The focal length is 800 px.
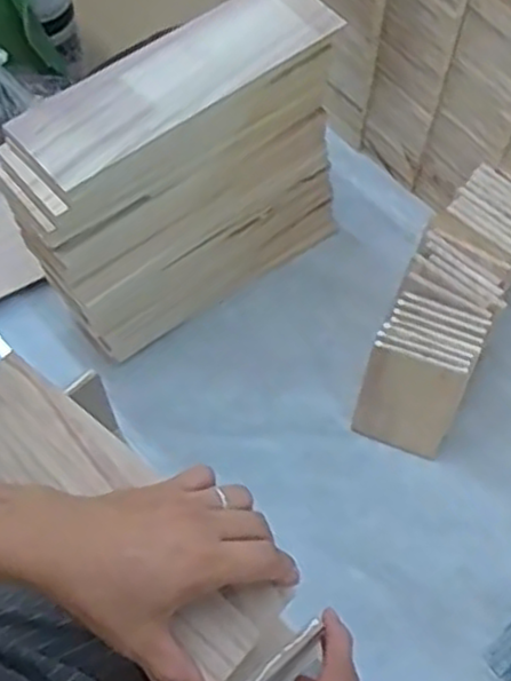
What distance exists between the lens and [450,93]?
0.688 meters

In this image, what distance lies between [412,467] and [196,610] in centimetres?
26.3

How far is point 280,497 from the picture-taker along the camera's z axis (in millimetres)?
647

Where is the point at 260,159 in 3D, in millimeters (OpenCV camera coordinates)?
(4, -143, 644)

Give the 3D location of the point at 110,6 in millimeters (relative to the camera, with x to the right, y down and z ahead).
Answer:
(-177, -409, 1007)

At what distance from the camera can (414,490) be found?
2.166 ft

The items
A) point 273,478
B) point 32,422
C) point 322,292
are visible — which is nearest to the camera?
point 32,422

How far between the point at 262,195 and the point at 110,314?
16.0cm

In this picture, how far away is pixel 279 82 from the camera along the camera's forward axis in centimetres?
59.9

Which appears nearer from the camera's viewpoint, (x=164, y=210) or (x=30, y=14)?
(x=164, y=210)

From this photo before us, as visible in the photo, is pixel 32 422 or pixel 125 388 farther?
pixel 125 388

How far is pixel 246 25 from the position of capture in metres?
0.592

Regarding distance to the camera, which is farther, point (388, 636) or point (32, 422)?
point (388, 636)

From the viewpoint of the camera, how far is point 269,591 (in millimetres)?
480

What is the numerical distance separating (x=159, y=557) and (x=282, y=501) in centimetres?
23.4

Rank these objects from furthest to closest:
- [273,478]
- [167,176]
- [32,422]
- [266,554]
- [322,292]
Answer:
[322,292] > [273,478] > [167,176] > [32,422] > [266,554]

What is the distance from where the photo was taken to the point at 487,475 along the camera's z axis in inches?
26.15

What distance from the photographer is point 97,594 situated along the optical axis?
41.9cm

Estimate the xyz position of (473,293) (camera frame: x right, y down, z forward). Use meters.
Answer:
(0.175, -0.037, 0.638)

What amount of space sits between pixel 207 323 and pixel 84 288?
15.5cm

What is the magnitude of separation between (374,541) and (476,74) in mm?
389

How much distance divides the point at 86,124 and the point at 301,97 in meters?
0.174

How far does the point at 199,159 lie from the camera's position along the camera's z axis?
599 mm
